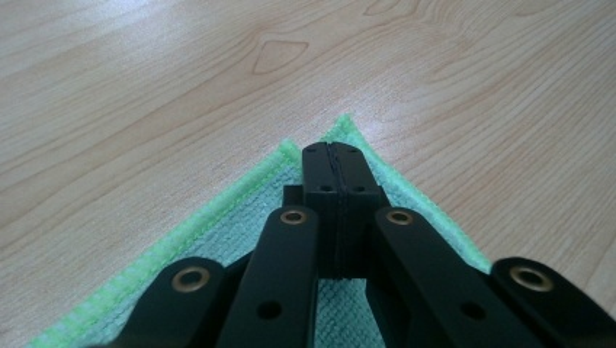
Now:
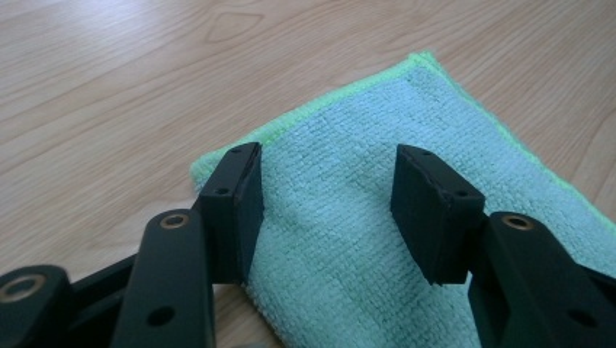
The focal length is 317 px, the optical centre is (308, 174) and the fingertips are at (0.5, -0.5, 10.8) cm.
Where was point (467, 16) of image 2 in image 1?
[514, 41]
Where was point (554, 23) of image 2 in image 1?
[606, 47]
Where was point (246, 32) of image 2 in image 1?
[292, 62]
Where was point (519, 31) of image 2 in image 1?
[568, 56]
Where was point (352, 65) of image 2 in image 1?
[399, 98]
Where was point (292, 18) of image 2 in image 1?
[337, 45]
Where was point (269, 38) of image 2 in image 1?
[315, 68]
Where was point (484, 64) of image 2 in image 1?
[532, 94]
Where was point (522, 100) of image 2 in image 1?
[569, 136]
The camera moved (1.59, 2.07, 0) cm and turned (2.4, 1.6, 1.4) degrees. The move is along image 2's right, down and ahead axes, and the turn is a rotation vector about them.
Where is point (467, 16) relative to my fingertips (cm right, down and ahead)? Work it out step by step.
Same point in image 1: (514, 41)
Lens distortion: small
Corrected for the turn = (514, 41) rotated by (-2.4, -1.6, -1.4) degrees = (495, 54)
Parallax in y = 54 - 16 = 38 px
Pixels from centre = 54 - 174 = -120 px
Depth = (focal length × move down - pixels from centre × move ahead) / parallax = (317 × 2.07 - (-120) × 0) / 38 = (656.19 - 0) / 38 = 656.19 / 38 = 17.3 cm
Right of the camera = (x - centre x) × depth / focal length = (467 - 308) × 17.3 / 317 = 8.7 cm
Down from the camera = (y - centre y) × depth / focal length = (16 - 174) × 17.3 / 317 = -8.6 cm
From the fingertips = (right, down, depth) - fingertips = (8.7, -8.6, 17.3) - (0.5, -0.5, 10.8) = (8.2, -8.1, 6.5) cm
Would closing now pinch that exact spot? no
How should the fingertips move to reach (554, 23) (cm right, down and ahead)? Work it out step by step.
Same point in image 1: (606, 47)
Lens distortion: small
Corrected for the turn = (606, 47) rotated by (-2.4, -1.6, -1.4) degrees = (582, 58)
Parallax in y = 58 - 23 = 35 px
Pixels from centre = 58 - 174 = -116 px
Depth = (focal length × move down - pixels from centre × move ahead) / parallax = (317 × 2.07 - (-116) × 0) / 35 = (656.19 - 0) / 35 = 656.19 / 35 = 18.7 cm
Right of the camera ≈ 14.7 cm
Down from the camera ≈ -9.0 cm
From the fingertips = (right, down, depth) - fingertips = (14.7, -9.0, 18.7) - (0.5, -0.5, 10.8) = (14.2, -8.5, 7.9) cm
Would closing now pinch that exact spot? no
